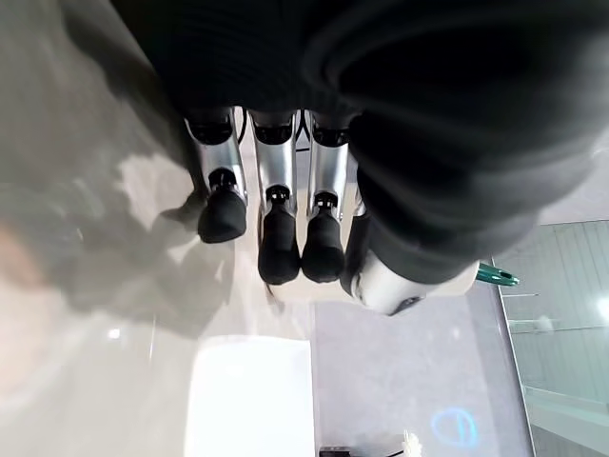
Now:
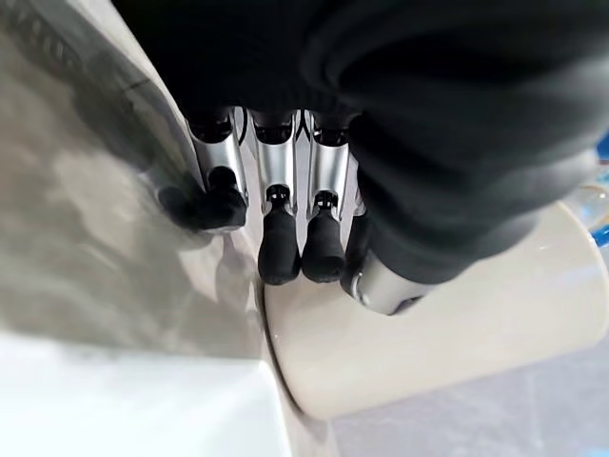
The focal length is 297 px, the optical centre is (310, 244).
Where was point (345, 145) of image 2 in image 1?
on the gripper
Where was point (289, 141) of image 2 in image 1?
on the gripper
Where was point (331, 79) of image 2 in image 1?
on the gripper
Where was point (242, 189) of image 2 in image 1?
on the gripper
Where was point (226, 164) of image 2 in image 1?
on the gripper
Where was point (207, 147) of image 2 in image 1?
on the gripper
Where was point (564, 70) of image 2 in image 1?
on the gripper
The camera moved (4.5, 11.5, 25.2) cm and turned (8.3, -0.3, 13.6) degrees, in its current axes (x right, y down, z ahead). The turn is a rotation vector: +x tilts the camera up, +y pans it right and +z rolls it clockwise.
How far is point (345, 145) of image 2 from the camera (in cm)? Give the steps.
Same point in image 1: it moves with the camera, so can't triangulate
Estimated depth ≈ 12.5 cm
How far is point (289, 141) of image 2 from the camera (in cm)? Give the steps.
Same point in image 1: it moves with the camera, so can't triangulate
Estimated depth ≈ 12.9 cm
